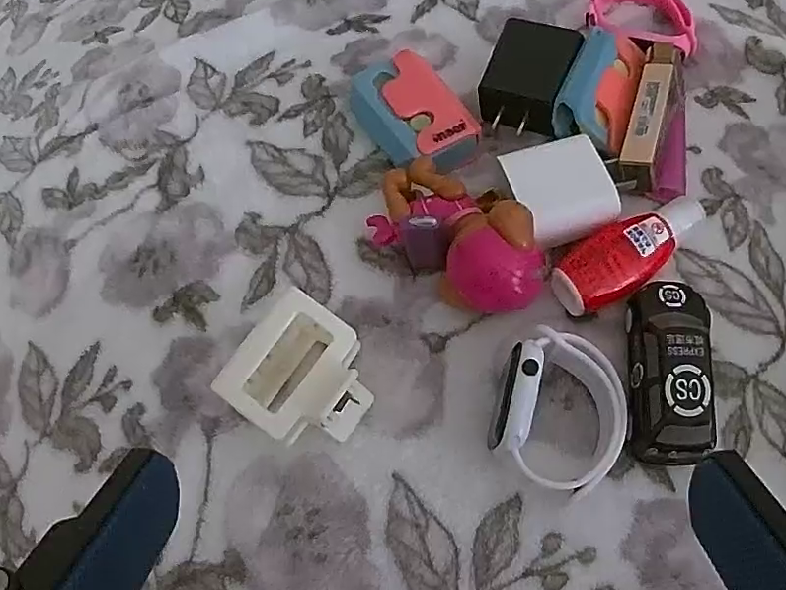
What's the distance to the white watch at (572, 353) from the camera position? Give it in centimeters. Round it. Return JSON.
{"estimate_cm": 22}
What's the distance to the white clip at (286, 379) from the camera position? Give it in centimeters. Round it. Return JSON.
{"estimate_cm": 22}
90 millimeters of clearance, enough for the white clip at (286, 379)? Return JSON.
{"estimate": true}
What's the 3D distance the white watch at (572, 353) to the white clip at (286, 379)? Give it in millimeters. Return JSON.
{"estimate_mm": 107}
